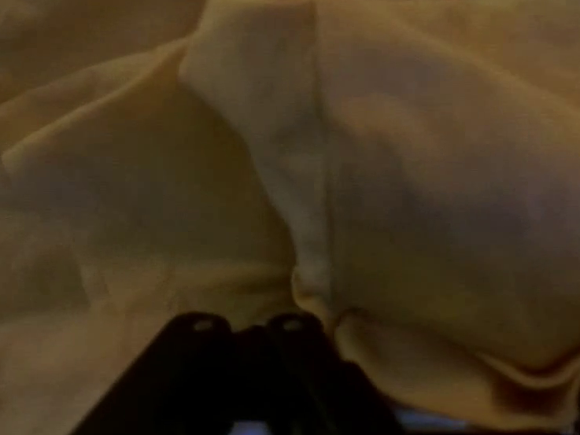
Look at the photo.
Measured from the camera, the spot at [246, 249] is 15.6 cm away.
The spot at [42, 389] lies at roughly 18.0 cm from the camera.
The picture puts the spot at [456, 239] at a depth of 11.7 cm.
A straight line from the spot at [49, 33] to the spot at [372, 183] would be 10.2 cm long.
